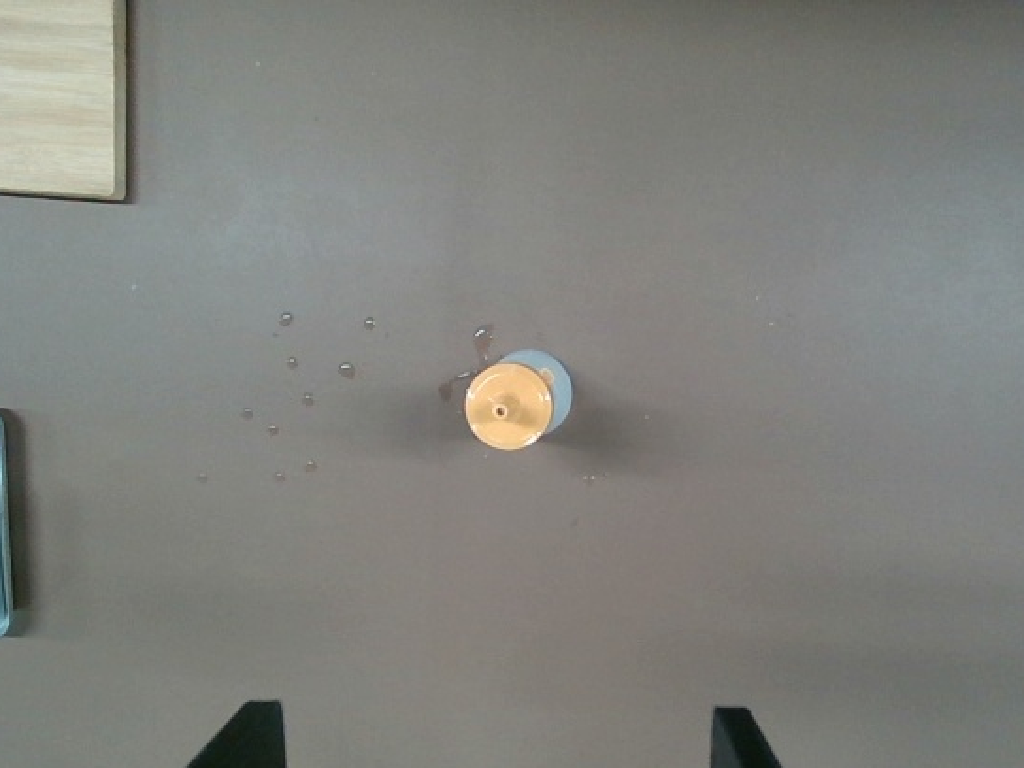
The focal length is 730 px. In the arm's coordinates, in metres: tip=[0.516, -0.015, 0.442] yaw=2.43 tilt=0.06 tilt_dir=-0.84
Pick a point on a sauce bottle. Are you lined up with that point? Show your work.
Sauce bottle: at (512, 404)
Going straight down, the gripper lands at: (564, 469)
Gap right in the picture ≈ -0.026 m
Gap up in the picture ≈ 0.061 m
Picture right, in the arm's axes = (cos(yaw), sin(yaw)) = (cos(2.43), sin(2.43)) = (-0.757, 0.653)
Picture up, in the arm's axes = (-sin(yaw), cos(yaw)) = (-0.653, -0.757)
Move = gap right × picture right + gap up × picture up = -0.026 × (-0.757, 0.653) + 0.061 × (-0.653, -0.757) = (-0.020, -0.063) m
New position = tip + move = (0.516, -0.015) + (-0.020, -0.063) = (0.496, -0.078) m
Length of the move = √((-0.020)² + (-0.063)²) = 0.066 m
Lined up (within 0.02 m)? 0.066 ≥ 0.02, so no
